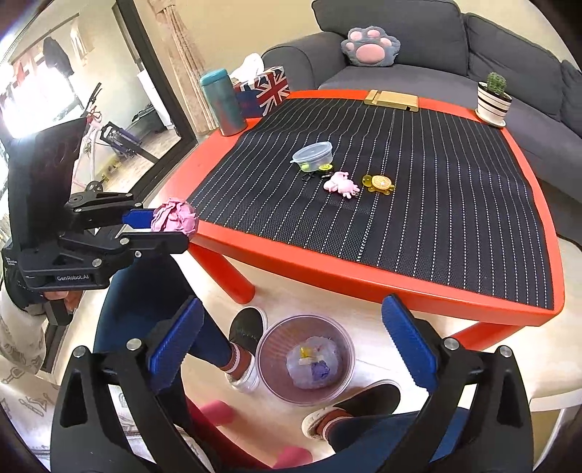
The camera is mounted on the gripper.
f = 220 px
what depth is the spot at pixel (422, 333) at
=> about 2.8 in
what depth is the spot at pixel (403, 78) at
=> about 24.6 in
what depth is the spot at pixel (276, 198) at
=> about 12.0 in
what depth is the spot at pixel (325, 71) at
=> about 27.8 in
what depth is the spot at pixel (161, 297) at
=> about 11.9 in
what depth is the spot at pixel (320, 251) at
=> about 9.4 in
